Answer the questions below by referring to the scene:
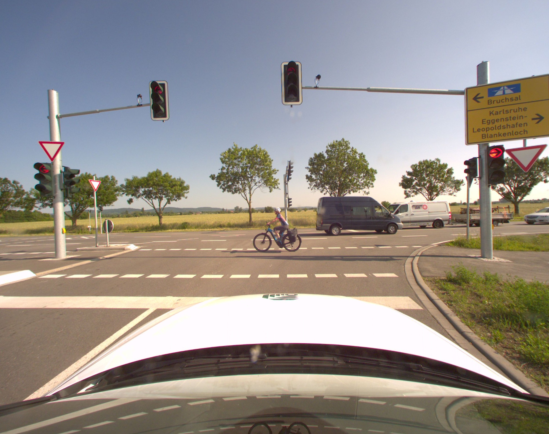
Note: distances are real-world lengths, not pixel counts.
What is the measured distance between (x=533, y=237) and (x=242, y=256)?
45.5 ft

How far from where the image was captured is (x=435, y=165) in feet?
103

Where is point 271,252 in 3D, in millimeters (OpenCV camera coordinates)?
(-93, 1343, 8372)

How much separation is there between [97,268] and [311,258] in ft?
20.9

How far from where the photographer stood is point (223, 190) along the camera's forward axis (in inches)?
1387

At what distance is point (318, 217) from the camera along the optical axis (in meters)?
14.2

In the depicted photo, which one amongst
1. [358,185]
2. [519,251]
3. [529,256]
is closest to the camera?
[529,256]

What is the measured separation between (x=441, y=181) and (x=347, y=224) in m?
28.5

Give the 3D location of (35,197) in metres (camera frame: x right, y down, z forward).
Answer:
(-37.38, -3.10, 34.37)

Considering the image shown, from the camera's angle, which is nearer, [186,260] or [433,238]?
[186,260]

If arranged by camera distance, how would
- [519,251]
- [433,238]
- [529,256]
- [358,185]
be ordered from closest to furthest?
[529,256] < [519,251] < [433,238] < [358,185]

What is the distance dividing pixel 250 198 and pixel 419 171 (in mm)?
26622

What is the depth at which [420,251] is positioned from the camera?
25.2 feet

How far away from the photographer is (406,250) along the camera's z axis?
7.91m

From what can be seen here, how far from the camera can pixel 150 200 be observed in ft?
116

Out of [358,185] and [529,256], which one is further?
[358,185]

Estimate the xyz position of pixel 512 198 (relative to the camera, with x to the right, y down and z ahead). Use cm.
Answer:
(3886, -294, 3467)

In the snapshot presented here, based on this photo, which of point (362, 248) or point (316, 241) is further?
point (316, 241)

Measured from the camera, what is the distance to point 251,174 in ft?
99.8

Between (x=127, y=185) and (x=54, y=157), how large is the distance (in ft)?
88.0

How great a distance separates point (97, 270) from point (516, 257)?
41.3ft

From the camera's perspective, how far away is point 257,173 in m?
35.0

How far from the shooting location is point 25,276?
5.55 m
